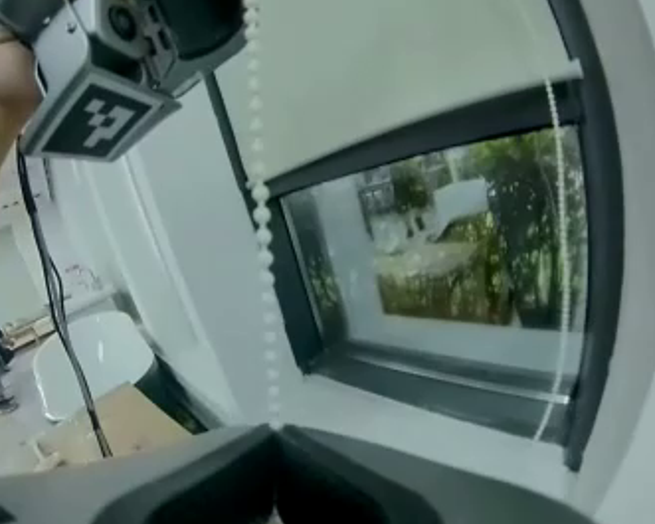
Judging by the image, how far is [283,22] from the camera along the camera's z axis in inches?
20.25

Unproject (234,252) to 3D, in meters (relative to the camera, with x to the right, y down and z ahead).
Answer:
(-0.243, -0.027, 0.754)

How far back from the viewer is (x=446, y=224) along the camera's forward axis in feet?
2.382

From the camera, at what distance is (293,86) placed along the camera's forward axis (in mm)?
573

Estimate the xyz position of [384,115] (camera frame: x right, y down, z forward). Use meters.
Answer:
(0.103, -0.253, 0.495)

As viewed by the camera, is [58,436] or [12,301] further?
[12,301]

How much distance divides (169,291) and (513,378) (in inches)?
58.50

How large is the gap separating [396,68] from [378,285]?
61.8cm

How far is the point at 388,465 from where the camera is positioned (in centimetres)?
7.4

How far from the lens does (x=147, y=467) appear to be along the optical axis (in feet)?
0.197

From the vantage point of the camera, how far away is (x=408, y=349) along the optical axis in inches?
35.15

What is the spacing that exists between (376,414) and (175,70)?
79.1 cm

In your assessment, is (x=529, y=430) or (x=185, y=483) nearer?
(x=185, y=483)

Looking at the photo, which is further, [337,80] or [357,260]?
[357,260]

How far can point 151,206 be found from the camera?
2.007 feet

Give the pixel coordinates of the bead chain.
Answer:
(256, 129)

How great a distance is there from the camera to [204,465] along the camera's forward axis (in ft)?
0.226

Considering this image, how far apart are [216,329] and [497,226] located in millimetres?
719
